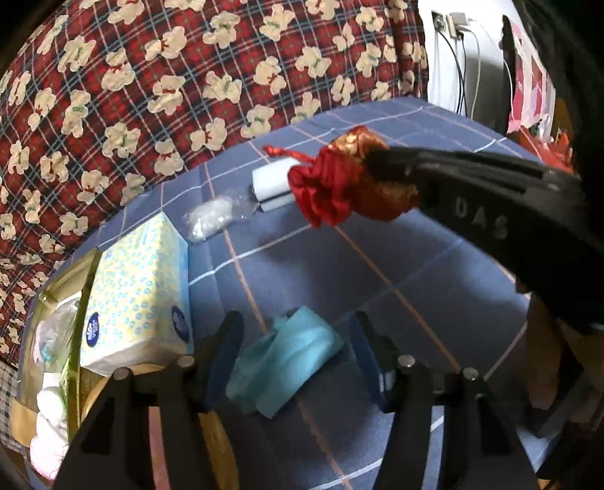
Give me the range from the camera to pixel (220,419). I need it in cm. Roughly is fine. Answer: 12 centimeters
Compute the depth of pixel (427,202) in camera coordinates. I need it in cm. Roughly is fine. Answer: 7 centimeters
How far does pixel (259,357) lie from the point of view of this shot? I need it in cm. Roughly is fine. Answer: 13 centimeters
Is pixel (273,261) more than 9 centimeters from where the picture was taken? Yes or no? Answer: yes
